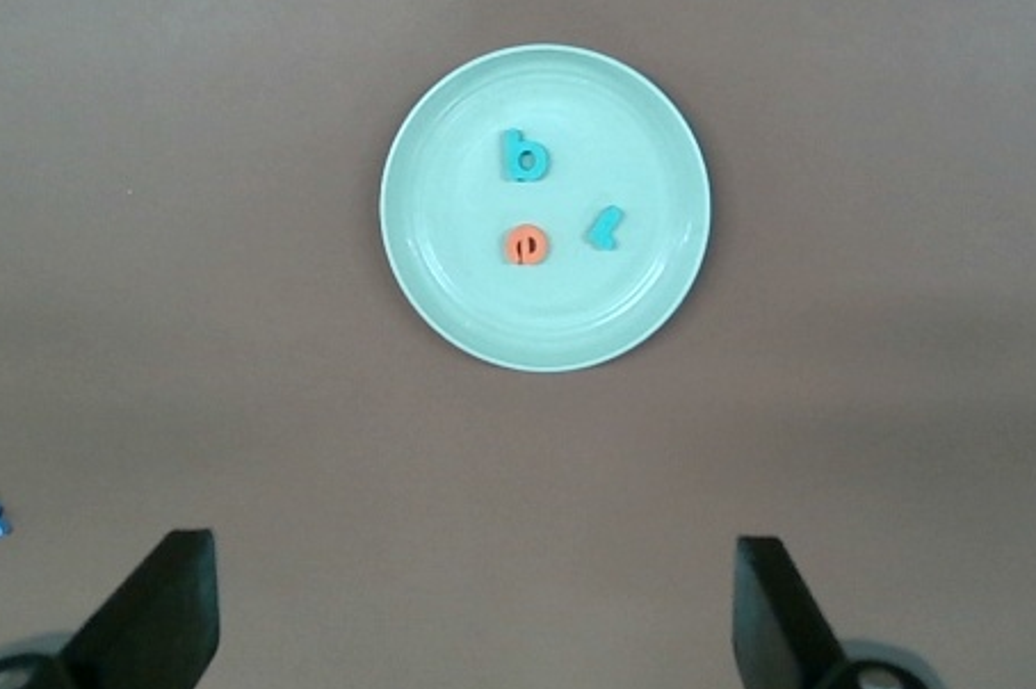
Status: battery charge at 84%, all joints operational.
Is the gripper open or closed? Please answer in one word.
Open
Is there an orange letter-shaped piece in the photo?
Yes, there is.
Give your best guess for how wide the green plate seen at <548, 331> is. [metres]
Around 0.199 m
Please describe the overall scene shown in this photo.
A round, pale turquoise plate rests on a plain brownish-grey surface and holds three small letter-shaped pieces, two blue and one orange. Two dark gripper fingers are visible at the bottom of the view, and part of a small blue object appears at the left edge.
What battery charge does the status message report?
84%
